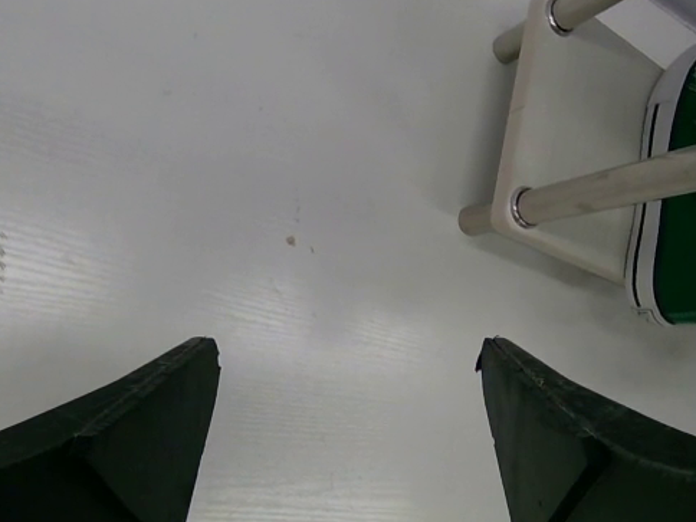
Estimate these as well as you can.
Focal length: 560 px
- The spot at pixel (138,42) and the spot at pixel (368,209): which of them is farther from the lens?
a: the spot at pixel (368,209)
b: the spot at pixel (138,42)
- a
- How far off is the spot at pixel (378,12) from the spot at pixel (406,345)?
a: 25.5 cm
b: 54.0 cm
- a
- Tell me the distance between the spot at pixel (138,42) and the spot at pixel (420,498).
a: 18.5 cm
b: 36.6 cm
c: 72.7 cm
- b
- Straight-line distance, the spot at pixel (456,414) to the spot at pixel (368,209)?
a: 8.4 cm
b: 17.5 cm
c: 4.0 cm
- b
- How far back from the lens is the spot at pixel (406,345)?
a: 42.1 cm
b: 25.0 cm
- a
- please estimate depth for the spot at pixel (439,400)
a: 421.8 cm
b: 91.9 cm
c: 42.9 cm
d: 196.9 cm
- c
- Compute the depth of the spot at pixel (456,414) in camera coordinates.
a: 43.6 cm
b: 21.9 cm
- a
